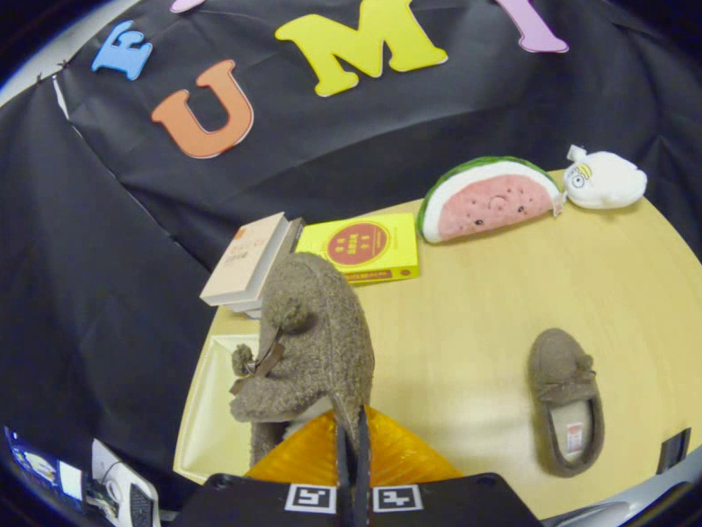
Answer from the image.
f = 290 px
How far is the table at (x=499, y=312) from me, looking through this camera? No need to be exact. 0.42 meters
the storage box at (x=211, y=420) further than 0.2 meters from cam yep
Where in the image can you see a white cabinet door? can't see any white cabinet door
How far from the camera would you say the spot at (x=344, y=85) is? No need to be exact. 0.62 meters
Camera distance of the spot at (x=537, y=424)? No need to be exact. 0.26 meters
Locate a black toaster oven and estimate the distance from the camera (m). not in this picture
